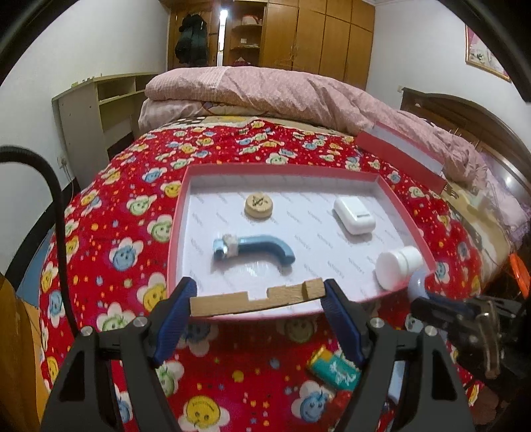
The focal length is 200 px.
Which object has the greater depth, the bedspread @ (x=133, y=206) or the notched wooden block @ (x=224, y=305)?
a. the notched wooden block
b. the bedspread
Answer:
b
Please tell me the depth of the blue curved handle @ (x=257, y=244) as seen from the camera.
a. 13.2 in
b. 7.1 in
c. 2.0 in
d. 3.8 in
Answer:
b
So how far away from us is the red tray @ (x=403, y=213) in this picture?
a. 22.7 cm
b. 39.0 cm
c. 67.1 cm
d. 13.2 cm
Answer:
a
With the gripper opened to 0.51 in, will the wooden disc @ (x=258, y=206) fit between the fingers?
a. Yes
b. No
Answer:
b
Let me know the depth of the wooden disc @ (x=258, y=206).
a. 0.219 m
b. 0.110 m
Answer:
a
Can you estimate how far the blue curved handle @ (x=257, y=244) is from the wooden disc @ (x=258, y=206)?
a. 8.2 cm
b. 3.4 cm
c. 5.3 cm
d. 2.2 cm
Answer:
c
